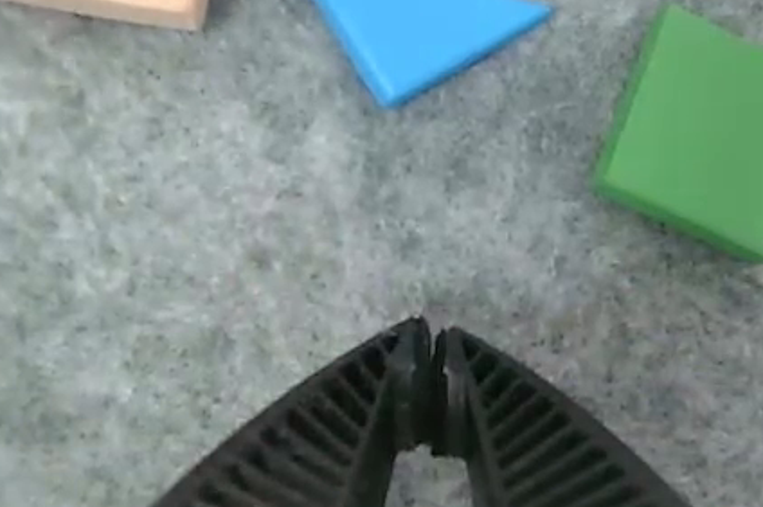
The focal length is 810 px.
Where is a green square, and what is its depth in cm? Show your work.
Position in the image: (718, 123)
Edges: (675, 226), (757, 46)
Size in pixels = √((757 − 675)² + (226 − 46)²) = 198 px
Real size ≈ 3.6 cm
Distance = focal length × real size ÷ size in pixels = 810 × 3.6 ÷ 198 = 14.7 cm
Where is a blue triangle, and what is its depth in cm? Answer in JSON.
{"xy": [411, 24], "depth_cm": 13.6}
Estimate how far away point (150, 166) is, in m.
0.133
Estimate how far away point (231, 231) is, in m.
0.134
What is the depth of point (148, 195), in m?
0.132
